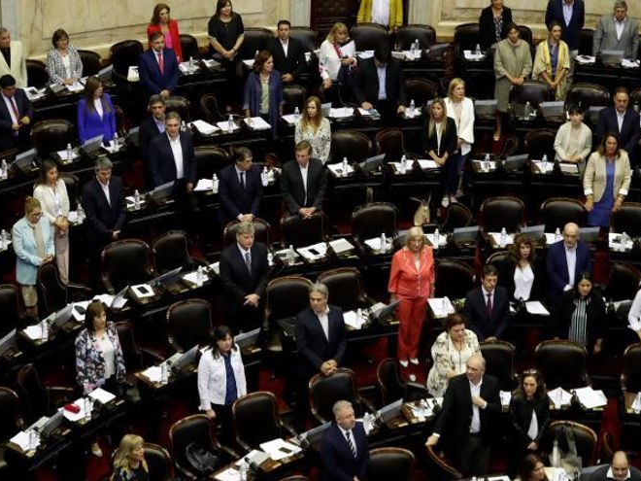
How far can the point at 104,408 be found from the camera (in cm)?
1182

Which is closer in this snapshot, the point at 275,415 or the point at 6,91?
the point at 275,415

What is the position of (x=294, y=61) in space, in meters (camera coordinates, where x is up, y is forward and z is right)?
(2.22, 17.37, -0.32)

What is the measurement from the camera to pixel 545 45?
687 inches

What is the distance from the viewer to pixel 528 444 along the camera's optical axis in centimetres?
1174

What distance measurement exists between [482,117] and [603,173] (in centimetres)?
250

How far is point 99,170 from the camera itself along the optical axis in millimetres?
13662

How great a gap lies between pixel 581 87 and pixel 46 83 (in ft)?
21.7

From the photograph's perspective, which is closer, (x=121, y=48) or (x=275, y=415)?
(x=275, y=415)

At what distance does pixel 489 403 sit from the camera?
37.9 ft

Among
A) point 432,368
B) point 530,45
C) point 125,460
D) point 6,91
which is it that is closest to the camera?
point 125,460

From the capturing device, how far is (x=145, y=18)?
61.2 ft

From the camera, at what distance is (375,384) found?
1342cm

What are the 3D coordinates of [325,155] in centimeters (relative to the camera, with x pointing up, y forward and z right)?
(93, 1532, 6)

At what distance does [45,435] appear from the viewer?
11.4 m

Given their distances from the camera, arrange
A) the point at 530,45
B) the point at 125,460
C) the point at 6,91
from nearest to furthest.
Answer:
the point at 125,460 < the point at 6,91 < the point at 530,45

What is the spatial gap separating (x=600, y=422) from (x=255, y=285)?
342 centimetres

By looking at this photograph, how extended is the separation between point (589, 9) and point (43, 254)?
988 centimetres

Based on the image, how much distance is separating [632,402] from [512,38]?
6124 mm

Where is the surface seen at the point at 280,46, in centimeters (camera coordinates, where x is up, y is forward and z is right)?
(240, 1726, -50)

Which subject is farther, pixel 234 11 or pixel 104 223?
pixel 234 11

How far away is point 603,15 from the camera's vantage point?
771 inches

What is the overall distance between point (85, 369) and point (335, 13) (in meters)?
9.74
